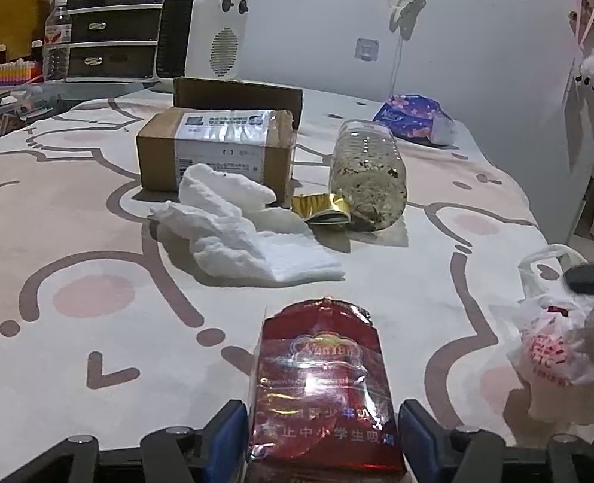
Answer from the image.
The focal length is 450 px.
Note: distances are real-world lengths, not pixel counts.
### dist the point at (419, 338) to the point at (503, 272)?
About 0.133 m.

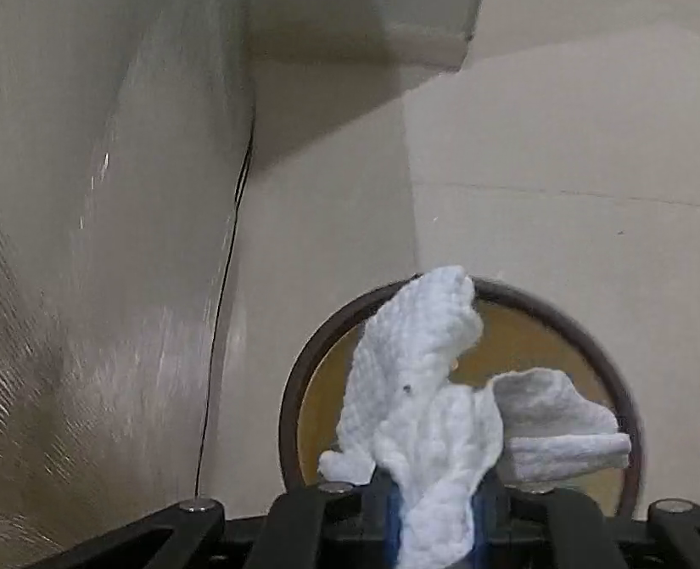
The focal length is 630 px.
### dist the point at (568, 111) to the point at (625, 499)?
About 0.817 m.

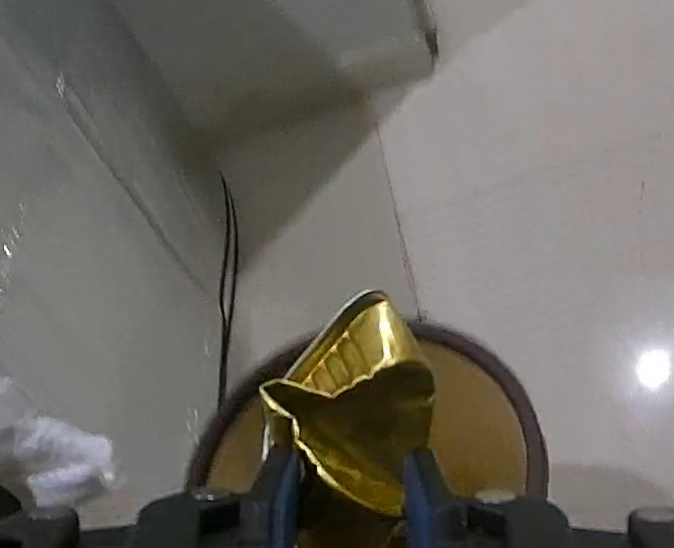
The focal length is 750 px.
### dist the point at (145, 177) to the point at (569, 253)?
About 0.498 m.

